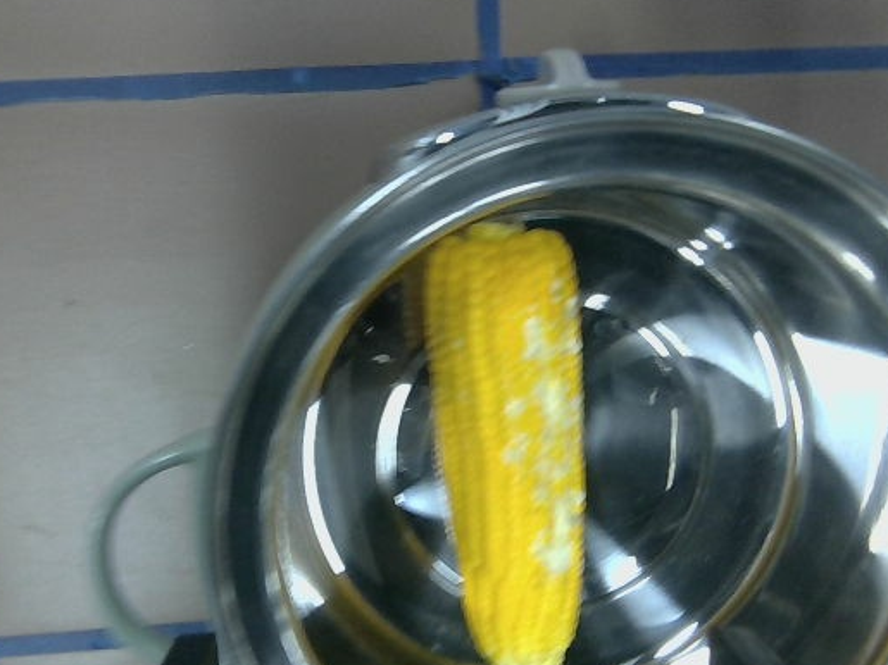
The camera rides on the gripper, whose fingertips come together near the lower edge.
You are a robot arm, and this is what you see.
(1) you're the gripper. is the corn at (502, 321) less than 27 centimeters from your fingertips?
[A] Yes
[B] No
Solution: A
